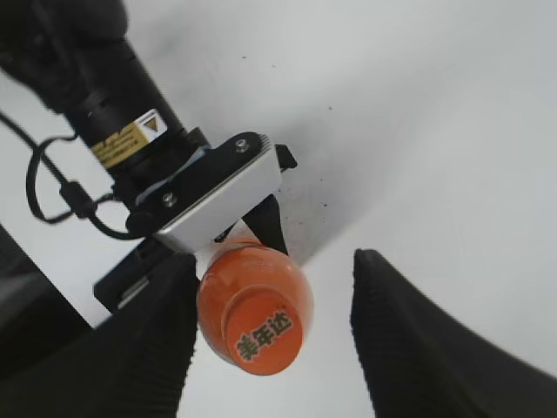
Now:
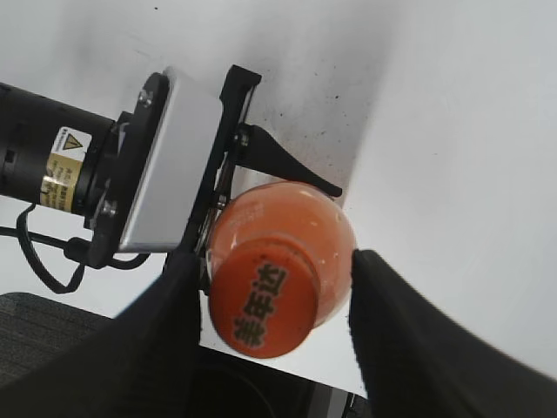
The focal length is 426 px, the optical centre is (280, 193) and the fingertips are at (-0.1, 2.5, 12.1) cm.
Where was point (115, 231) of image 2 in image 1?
[162, 217]
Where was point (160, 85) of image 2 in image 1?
[256, 144]
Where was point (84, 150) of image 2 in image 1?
[156, 135]
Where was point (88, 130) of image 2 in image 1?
[167, 123]
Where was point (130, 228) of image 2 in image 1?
[175, 223]
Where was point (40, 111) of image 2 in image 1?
[145, 86]
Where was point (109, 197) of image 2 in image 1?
[175, 189]
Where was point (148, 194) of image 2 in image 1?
[203, 208]
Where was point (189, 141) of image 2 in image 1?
[247, 191]
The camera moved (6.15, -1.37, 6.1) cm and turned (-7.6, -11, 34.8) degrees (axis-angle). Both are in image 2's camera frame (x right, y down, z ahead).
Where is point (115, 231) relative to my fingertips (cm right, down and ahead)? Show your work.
Match in image 1: (162, 217)
Lens distortion: small
Without the rotation = (162, 217) rotated by (7.6, 11, -34.8) degrees = (259, 201)
Shift in x = 259 - 115 = 144 px
Pixels from centre = 259 - 280 = -21 px
Depth = (focal length * move right - pixels from centre * move ahead) / shift = (426 * 6.15 - (-21) * 6.1) / 144 = (2619.9 - (-128.1)) / 144 = 2748 / 144 = 19.1 cm
Right of the camera = (x - centre x) * depth / focal length = (115 - 280) * 19.1 / 426 = -7.4 cm
Down from the camera = (y - centre y) * depth / focal length = (231 - 193) * 19.1 / 426 = 1.7 cm
From the fingertips = (right, down, depth) - fingertips = (-7.4, 1.7, 19.1) - (-0.1, 2.5, 12.1) = (-7.3, -0.8, 7.0) cm
Would the fingertips close on that exact spot? no
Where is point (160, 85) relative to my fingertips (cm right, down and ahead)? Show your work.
Match in image 1: (256, 144)
Lens distortion: small
Without the rotation = (256, 144) rotated by (7.6, 11, -34.8) degrees = (292, 88)
Shift in x = 292 - 160 = 132 px
Pixels from centre = 292 - 280 = 12 px
Depth = (focal length * move right - pixels from centre * move ahead) / shift = (426 * 6.15 - 12 * 6.1) / 132 = (2619.9 - 73.2) / 132 = 2546.7 / 132 = 19.3 cm
Right of the camera = (x - centre x) * depth / focal length = (160 - 280) * 19.3 / 426 = -5.4 cm
Down from the camera = (y - centre y) * depth / focal length = (85 - 193) * 19.3 / 426 = -4.9 cm
From the fingertips = (right, down, depth) - fingertips = (-5.4, -4.9, 19.3) - (-0.1, 2.5, 12.1) = (-5.3, -7.4, 7.2) cm
Would the fingertips close on that exact spot? no
